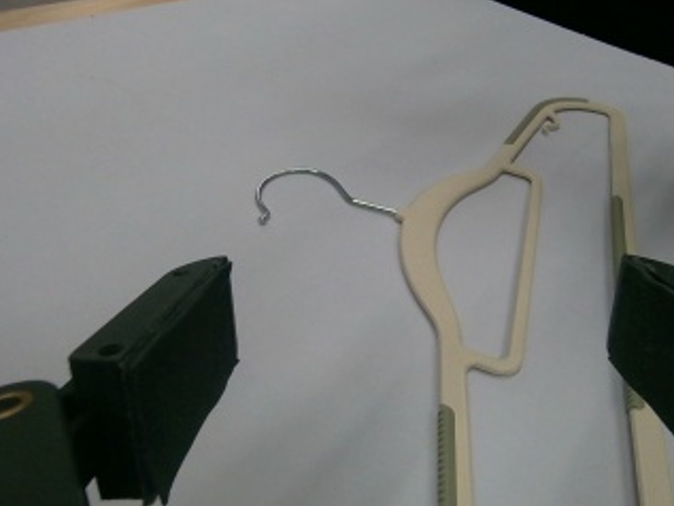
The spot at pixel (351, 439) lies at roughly 16.5cm from the camera.
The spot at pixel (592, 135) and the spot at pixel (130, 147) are 31.6cm apart.
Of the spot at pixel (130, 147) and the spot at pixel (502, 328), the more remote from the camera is the spot at pixel (130, 147).
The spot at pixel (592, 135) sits 33.1cm from the camera.
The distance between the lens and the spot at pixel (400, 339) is 19.6cm.
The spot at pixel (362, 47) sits 40.1cm from the camera.
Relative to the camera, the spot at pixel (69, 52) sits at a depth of 34.9cm.
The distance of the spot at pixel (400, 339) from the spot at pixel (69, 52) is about 32.5cm.
